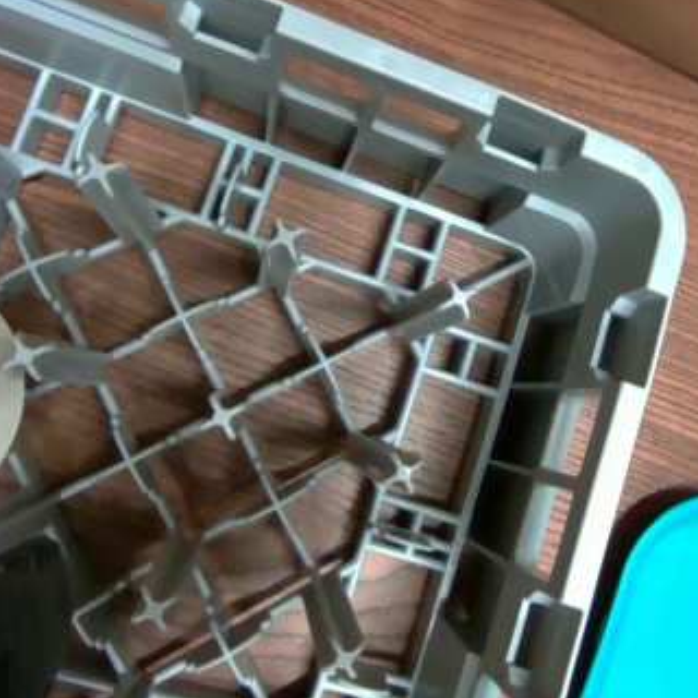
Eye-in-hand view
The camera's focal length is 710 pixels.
[request] Please estimate how far the square grey plastic dish rack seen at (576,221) lies ahead of the gripper tips along its pointing axis.
[reply] About 0.174m.
[request] Checking alignment with the square grey plastic dish rack: does the arm go left or right?
[reply] Right.
